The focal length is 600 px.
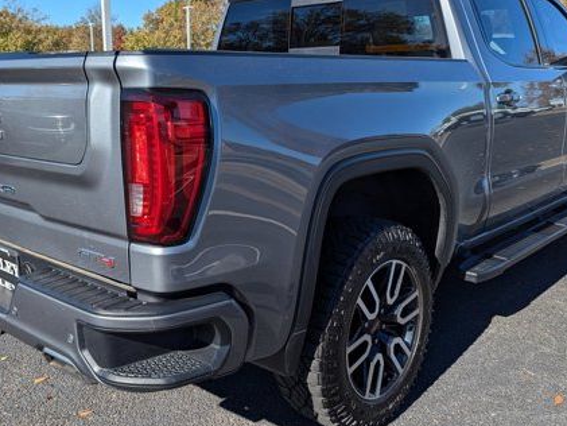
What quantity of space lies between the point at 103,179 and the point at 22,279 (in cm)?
55

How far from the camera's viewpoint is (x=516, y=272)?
4.66 metres

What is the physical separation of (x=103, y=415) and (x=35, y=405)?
340mm

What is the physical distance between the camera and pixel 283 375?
7.52ft

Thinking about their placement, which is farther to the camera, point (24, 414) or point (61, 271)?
point (24, 414)

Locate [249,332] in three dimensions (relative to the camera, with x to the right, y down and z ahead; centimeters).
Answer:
(-12, 40, 203)

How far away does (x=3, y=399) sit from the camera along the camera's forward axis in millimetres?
2772

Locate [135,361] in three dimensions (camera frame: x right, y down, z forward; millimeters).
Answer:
(-463, 463, 1872)

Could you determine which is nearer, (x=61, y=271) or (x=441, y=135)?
(x=61, y=271)

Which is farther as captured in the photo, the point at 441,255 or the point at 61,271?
the point at 441,255

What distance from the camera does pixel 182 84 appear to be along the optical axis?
173cm

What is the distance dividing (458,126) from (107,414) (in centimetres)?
210

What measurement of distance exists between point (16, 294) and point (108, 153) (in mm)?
663

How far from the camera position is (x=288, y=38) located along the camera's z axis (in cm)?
393

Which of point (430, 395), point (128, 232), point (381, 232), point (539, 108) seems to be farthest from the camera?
point (539, 108)

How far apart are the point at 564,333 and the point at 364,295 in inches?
66.6

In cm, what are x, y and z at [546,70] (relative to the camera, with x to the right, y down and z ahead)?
(163, -89, 382)

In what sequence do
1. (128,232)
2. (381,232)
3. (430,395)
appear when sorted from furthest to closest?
1. (430,395)
2. (381,232)
3. (128,232)

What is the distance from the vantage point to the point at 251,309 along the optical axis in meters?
2.03

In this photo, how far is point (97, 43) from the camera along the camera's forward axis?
2030 inches

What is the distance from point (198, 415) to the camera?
272cm

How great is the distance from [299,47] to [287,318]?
7.47 ft

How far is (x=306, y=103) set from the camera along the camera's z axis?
2.10 metres
